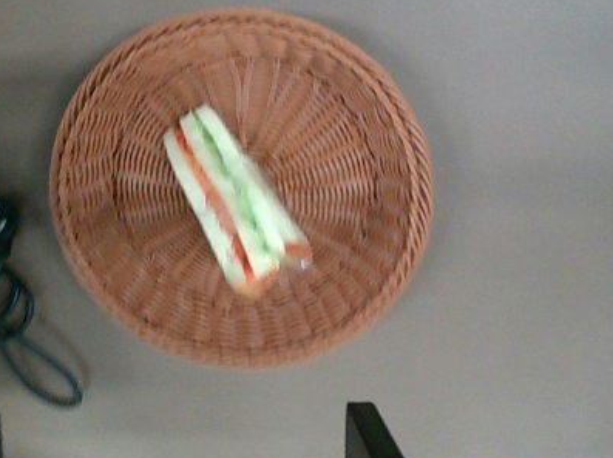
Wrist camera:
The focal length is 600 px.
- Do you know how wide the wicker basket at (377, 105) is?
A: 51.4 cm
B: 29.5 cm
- B
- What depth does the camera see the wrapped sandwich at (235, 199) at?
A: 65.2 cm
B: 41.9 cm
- B
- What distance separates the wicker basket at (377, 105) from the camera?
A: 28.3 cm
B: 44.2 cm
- B
